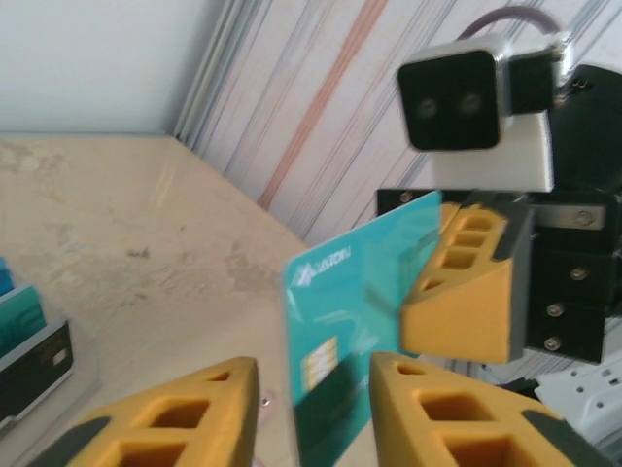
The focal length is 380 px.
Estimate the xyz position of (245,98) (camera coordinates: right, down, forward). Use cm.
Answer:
(-13.2, -28.4, 81.1)

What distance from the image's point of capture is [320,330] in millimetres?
85

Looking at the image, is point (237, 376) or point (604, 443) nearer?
point (237, 376)

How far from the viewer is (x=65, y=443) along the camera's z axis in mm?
58

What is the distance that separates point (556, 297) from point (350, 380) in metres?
0.109

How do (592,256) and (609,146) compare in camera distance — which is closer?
(592,256)

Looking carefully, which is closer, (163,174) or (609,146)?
(609,146)

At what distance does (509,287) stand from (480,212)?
40 millimetres

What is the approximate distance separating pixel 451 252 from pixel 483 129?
60mm

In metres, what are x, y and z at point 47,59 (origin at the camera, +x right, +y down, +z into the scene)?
(-0.419, -0.276, 0.604)

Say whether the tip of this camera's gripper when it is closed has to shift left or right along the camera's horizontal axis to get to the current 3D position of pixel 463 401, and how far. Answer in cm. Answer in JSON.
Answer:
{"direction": "right", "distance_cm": 2.9}

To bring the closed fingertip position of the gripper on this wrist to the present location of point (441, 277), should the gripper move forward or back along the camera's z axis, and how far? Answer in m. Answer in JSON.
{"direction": "forward", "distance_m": 0.025}

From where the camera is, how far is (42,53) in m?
0.593

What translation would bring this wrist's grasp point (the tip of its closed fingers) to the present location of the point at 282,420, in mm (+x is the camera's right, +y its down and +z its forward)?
(-27, 165, 303)

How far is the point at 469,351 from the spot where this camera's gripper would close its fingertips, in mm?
55

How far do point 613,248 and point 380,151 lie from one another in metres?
0.595

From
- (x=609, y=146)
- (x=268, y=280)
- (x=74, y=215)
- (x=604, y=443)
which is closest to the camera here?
(x=609, y=146)

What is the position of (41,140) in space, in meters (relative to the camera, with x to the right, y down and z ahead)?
(-0.405, -0.138, 0.571)

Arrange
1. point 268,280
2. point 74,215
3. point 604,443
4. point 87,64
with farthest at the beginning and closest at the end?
point 87,64
point 268,280
point 74,215
point 604,443

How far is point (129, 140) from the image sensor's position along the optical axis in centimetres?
71.3

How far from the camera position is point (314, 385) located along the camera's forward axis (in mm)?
85

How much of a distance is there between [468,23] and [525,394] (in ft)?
1.819

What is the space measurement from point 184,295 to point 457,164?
1.259 ft

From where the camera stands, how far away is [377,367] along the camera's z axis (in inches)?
3.32

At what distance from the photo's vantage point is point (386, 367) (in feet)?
0.268

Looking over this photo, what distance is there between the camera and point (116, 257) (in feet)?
1.509

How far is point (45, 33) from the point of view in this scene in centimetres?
57.7
